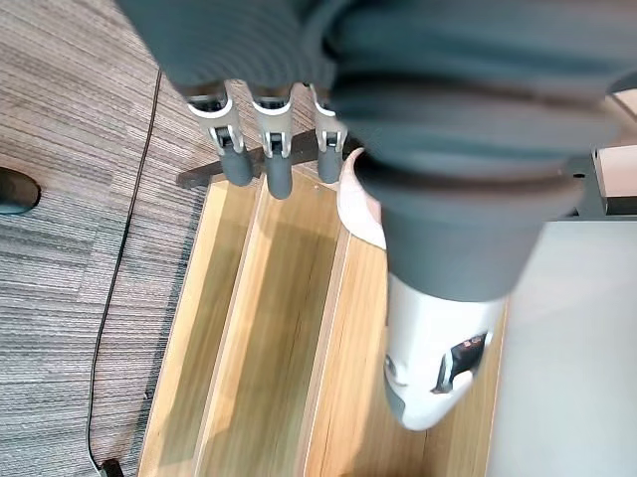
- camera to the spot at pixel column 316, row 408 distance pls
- Approximately 23.6 centimeters.
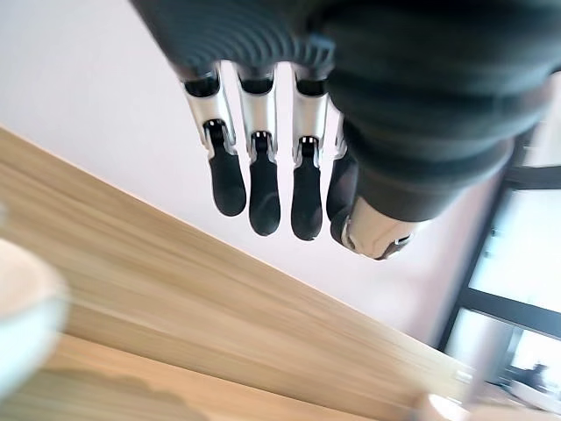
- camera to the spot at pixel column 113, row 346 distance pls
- Approximately 13.7 centimeters.
